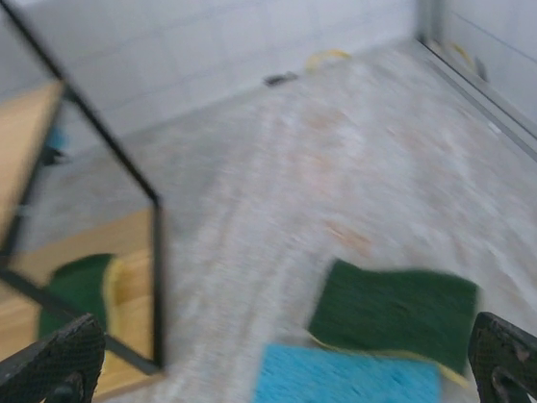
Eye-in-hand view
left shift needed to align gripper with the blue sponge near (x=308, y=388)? Nope.
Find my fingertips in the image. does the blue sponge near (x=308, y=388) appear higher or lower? The blue sponge near (x=308, y=388) is lower in the image.
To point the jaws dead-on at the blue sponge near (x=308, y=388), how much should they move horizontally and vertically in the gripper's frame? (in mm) Move the gripper 17mm to the right and 154mm down.
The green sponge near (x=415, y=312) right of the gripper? Yep.
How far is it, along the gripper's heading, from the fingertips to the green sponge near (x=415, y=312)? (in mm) 130mm from the fingertips.
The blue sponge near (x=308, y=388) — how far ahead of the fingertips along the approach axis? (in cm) Around 10.1cm to go.
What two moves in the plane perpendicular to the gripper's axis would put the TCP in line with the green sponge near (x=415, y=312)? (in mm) Go 91mm to the right and 113mm down.
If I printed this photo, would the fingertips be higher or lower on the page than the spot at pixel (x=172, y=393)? The fingertips are higher in the photo.
